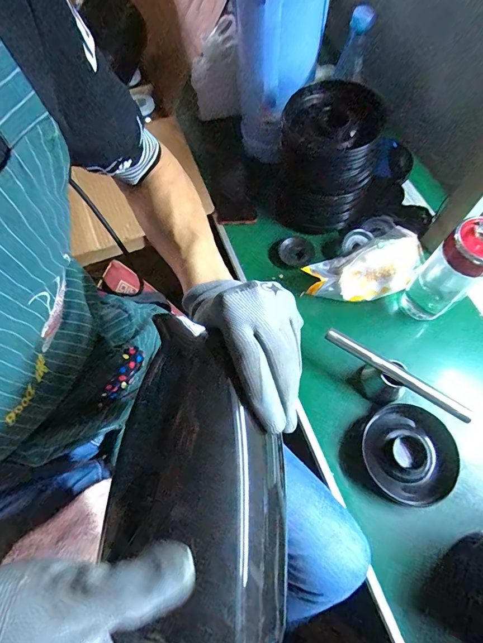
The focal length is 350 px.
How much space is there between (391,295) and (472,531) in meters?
0.334

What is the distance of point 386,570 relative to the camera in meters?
0.426

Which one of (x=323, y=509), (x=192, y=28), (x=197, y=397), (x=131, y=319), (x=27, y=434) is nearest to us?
(x=197, y=397)

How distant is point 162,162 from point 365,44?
0.306 meters

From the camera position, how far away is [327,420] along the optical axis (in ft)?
1.661

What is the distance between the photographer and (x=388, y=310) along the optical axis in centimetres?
57.8

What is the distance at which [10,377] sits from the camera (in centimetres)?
27.9

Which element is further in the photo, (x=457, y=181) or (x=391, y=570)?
(x=457, y=181)

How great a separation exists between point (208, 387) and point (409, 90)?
1.290 ft

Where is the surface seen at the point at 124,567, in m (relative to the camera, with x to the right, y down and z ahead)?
(-0.061, 0.127, 0.179)

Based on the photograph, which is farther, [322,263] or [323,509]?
[322,263]

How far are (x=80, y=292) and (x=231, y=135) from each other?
1.589ft

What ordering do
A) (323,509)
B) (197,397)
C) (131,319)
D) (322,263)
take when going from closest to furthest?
(197,397) < (323,509) < (131,319) < (322,263)

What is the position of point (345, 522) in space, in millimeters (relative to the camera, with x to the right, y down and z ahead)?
(117, 225, 388)

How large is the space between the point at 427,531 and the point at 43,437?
1.536ft

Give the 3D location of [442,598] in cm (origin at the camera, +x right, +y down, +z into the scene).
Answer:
(23.7, 32.8, 40.9)

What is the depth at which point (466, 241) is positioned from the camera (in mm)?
423

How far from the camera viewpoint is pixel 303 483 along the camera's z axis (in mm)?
410

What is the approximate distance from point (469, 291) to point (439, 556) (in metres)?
0.389

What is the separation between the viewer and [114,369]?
410 mm

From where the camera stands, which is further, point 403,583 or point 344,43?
point 344,43

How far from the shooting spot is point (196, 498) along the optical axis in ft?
0.787

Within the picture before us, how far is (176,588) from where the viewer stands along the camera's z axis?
172 mm
